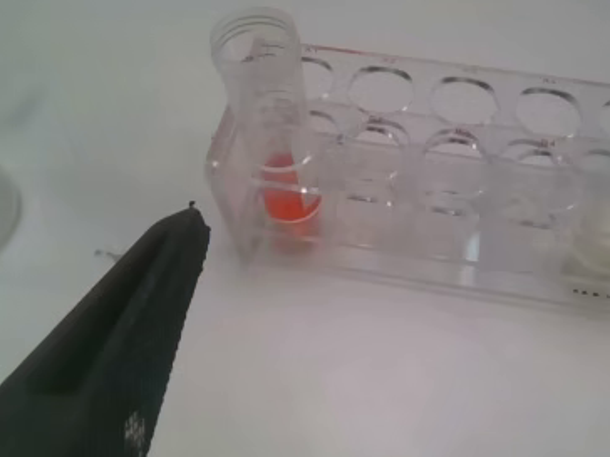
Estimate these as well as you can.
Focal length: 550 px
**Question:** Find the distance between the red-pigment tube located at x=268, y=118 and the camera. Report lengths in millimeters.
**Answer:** Estimated at 237 millimeters.

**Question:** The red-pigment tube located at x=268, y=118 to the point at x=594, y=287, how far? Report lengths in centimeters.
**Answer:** That's roughly 17.4 centimeters.

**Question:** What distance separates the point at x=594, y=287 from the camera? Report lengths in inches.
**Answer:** Close to 9.9 inches.

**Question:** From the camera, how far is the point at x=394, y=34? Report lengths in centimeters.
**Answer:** Approximately 35.9 centimeters.

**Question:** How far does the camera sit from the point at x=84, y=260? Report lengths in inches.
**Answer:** Approximately 11.5 inches.

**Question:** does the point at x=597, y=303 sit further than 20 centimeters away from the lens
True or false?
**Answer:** true

